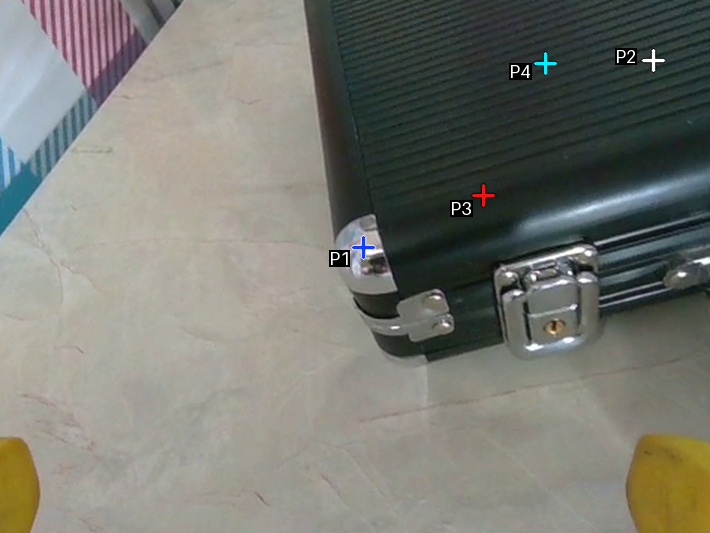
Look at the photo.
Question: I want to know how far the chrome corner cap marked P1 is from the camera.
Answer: 155 mm.

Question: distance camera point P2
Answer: 163 mm.

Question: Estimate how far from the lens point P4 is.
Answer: 176 mm.

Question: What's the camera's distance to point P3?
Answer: 150 mm.

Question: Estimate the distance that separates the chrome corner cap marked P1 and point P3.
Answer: 33 mm.

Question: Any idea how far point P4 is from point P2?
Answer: 29 mm.

